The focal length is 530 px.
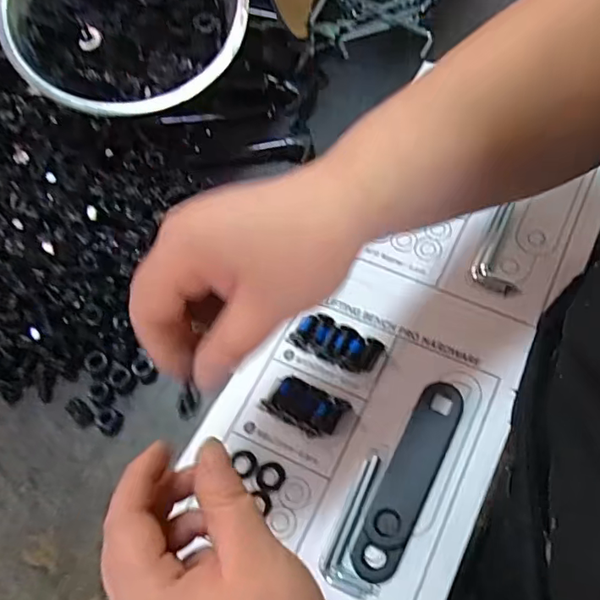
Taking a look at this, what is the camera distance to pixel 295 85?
0.483m

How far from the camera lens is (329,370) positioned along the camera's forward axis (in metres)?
0.378

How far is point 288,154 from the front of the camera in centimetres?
46.2

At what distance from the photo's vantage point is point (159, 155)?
1.518 feet

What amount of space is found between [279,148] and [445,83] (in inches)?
8.64

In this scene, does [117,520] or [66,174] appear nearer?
[117,520]

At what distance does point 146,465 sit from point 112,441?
149 millimetres

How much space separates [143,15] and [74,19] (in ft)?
0.177

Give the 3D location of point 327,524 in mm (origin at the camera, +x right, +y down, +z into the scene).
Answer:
(18, 143, 334)

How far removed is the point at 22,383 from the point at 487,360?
335mm

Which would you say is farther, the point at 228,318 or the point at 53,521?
the point at 53,521

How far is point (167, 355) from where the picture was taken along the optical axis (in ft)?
0.800

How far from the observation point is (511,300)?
381 millimetres

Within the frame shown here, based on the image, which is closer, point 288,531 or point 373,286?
point 288,531

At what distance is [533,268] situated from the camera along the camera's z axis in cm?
38.6

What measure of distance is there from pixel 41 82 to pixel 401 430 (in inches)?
14.42

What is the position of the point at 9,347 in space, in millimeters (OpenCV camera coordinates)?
(-207, 35, 399)

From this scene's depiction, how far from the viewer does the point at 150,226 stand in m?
0.423

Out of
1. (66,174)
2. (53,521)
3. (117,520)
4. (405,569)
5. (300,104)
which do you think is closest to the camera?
(117,520)

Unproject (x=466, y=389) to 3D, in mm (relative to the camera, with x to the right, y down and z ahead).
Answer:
(116, 62, 359)

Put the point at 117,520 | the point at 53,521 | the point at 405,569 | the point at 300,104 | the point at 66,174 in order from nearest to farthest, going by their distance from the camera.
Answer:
1. the point at 117,520
2. the point at 405,569
3. the point at 53,521
4. the point at 66,174
5. the point at 300,104

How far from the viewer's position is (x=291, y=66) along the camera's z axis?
493 millimetres

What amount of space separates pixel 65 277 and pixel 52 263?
0.013 m
